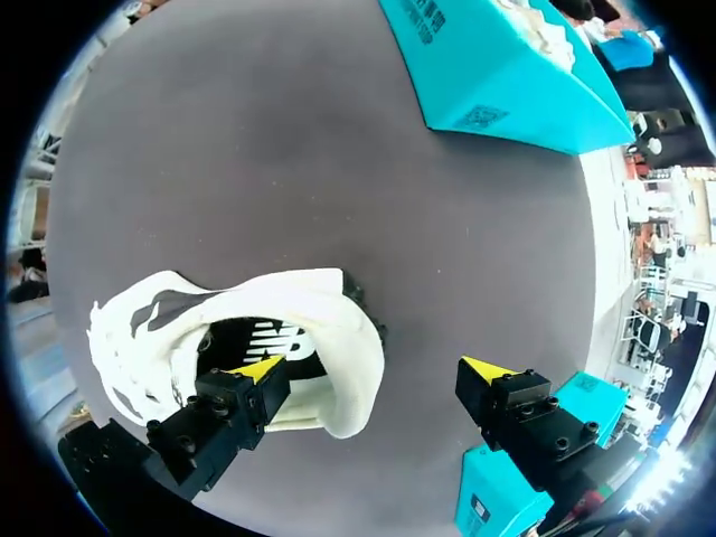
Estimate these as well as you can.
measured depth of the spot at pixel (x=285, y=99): 6 in
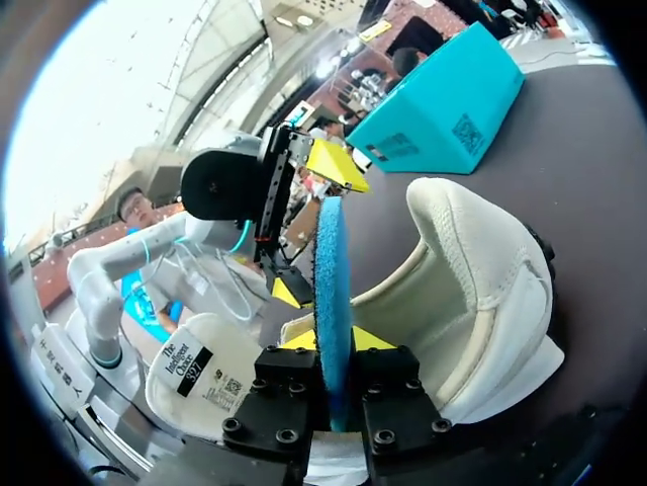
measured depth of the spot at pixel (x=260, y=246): 8 in
